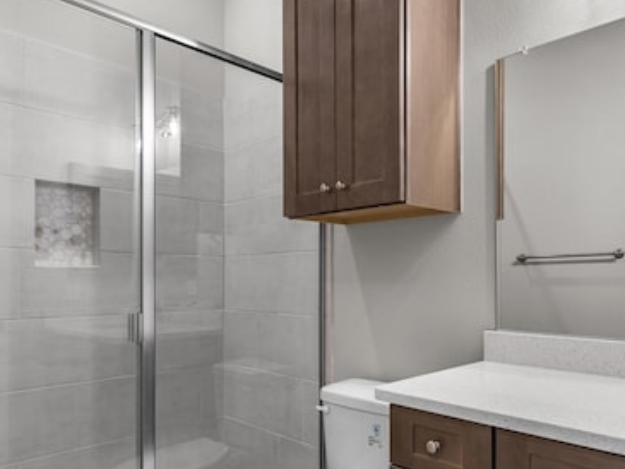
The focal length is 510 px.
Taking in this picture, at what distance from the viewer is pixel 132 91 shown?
205 centimetres

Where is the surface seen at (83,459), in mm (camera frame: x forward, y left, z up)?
(1952, 823, -830)

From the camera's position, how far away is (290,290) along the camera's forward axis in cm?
226

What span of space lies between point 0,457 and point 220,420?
733mm

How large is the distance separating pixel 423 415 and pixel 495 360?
545 mm

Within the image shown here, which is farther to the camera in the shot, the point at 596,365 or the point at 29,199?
the point at 29,199

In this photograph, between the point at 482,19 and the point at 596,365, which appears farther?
the point at 482,19

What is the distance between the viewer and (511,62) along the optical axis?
157 cm

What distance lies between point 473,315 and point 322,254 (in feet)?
2.61

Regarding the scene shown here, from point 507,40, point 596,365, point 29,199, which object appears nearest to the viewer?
point 596,365

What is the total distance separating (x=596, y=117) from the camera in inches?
53.5

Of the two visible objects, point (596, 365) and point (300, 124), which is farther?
point (300, 124)

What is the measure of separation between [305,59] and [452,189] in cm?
69

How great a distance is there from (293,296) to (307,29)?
107 centimetres

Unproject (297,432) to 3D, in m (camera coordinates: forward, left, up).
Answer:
(2.21, 0.06, -0.87)

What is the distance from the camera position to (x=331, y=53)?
5.71 ft

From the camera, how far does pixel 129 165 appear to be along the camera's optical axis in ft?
6.63

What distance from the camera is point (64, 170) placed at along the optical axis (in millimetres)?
2016

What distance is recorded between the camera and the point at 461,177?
1688 millimetres

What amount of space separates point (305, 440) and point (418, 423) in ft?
4.00

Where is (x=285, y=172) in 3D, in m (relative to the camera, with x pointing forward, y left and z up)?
(1.92, 0.09, 0.22)

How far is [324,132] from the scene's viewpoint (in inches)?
68.9

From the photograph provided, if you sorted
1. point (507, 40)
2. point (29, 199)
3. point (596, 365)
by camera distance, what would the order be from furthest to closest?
point (29, 199) → point (507, 40) → point (596, 365)
